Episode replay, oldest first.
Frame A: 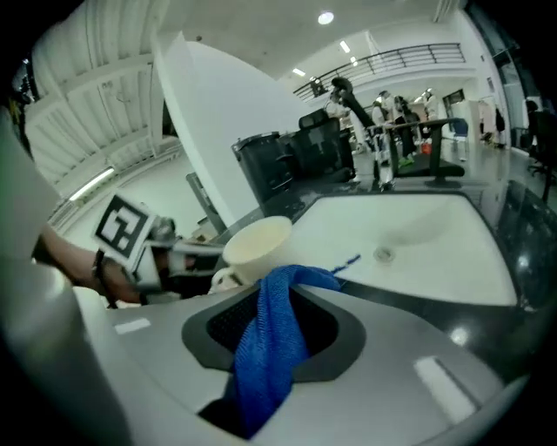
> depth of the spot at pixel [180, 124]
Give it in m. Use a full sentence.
The image puts the spot at pixel [180, 124] at a depth of 0.64 metres.
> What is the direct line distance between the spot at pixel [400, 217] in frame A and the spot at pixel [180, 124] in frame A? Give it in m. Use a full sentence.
The distance from the spot at pixel [400, 217] in frame A to the spot at pixel [180, 124] in frame A is 1.19 metres.
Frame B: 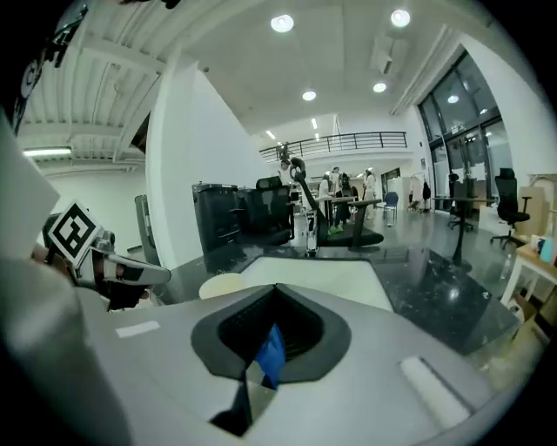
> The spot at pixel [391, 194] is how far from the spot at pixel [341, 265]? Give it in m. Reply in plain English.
Straight-line distance, the spot at pixel [341, 265] to the spot at pixel [391, 194]: 4.62 metres.
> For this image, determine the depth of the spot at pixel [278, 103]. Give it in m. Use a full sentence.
The spot at pixel [278, 103] is at a depth of 4.41 metres.
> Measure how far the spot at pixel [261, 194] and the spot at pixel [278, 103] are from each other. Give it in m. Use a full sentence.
Between the spot at pixel [261, 194] and the spot at pixel [278, 103], the distance is 5.34 metres.
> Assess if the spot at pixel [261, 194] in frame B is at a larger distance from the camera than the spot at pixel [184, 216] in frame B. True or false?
True.
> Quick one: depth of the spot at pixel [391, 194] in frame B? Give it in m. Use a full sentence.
The range from the camera to the spot at pixel [391, 194] in frame B is 3.40 metres.
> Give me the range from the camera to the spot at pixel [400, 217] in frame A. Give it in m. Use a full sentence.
The estimated depth of the spot at pixel [400, 217] in frame A from the camera is 0.21 metres.
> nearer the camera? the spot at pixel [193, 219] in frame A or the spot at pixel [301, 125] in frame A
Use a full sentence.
Of the two, the spot at pixel [193, 219] in frame A and the spot at pixel [301, 125] in frame A, the one nearest the camera is the spot at pixel [301, 125] in frame A.
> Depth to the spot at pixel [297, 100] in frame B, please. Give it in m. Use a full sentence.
Relative to the camera, the spot at pixel [297, 100] in frame B sits at a depth of 4.28 metres.
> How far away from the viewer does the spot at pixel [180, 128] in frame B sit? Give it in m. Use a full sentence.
In camera coordinates, the spot at pixel [180, 128] in frame B has a depth of 0.72 metres.
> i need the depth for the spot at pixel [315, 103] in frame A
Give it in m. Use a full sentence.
The spot at pixel [315, 103] in frame A has a depth from the camera of 4.09 metres.
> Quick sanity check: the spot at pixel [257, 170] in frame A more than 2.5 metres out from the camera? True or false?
False.
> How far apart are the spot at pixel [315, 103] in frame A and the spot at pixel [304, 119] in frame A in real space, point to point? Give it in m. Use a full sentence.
The distance separating the spot at pixel [315, 103] in frame A and the spot at pixel [304, 119] in frame A is roughly 4.71 metres.
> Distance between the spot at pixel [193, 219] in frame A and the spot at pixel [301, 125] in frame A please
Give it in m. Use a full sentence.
The actual distance between the spot at pixel [193, 219] in frame A and the spot at pixel [301, 125] in frame A is close to 3.74 metres.
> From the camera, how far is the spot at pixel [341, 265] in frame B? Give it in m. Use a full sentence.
The distance from the camera to the spot at pixel [341, 265] in frame B is 0.42 metres.
